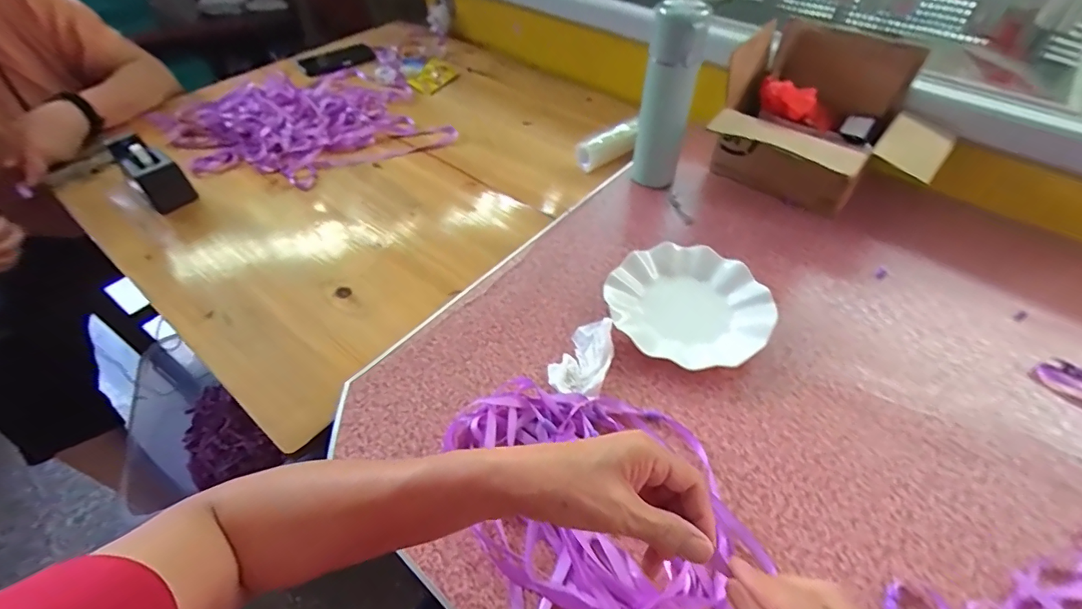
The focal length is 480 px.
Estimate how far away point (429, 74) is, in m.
1.013
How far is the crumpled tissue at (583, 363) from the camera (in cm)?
52.1
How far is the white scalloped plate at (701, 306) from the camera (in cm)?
56.5
